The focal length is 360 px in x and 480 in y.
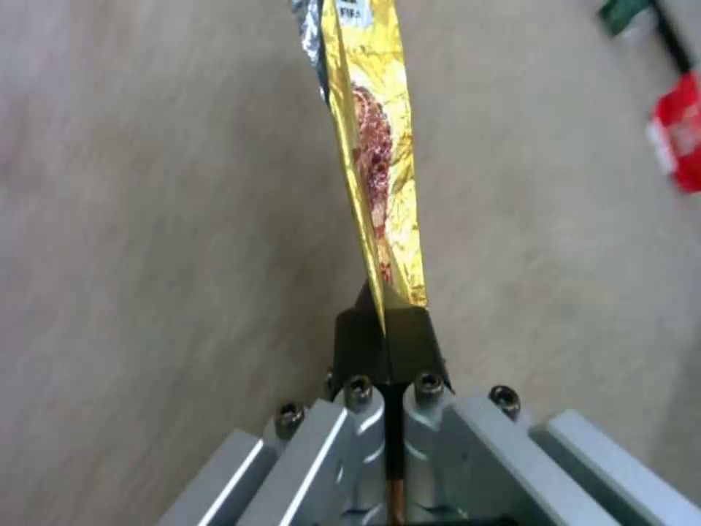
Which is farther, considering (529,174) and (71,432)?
(529,174)

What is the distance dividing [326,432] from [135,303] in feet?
0.23

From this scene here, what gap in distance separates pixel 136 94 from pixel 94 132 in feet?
0.06

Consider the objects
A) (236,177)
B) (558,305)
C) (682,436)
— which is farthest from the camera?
(682,436)

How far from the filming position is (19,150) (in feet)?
0.35

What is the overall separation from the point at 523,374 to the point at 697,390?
0.30 meters

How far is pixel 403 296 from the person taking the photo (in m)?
0.14

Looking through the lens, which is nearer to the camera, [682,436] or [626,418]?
[626,418]

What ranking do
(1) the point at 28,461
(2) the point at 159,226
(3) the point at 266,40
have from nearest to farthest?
(1) the point at 28,461 → (2) the point at 159,226 → (3) the point at 266,40

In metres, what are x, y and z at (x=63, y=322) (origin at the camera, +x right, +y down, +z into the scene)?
(-0.079, 0.013, 0.099)

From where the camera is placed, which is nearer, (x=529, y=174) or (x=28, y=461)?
(x=28, y=461)

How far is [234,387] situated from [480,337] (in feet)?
0.44

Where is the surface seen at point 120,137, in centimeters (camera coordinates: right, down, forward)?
(-7.9, -3.1, 12.3)

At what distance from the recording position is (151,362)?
107 mm

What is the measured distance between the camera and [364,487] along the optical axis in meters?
0.10

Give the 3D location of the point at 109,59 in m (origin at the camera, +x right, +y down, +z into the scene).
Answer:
(-0.087, -0.054, 0.129)

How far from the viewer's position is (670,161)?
625mm

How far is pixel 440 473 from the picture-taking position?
9.3 centimetres

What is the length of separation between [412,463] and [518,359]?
13.9cm

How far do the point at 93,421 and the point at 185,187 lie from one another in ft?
0.21

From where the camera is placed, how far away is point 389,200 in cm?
13.4

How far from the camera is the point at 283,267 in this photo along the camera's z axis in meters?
0.15

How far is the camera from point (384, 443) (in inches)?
3.90
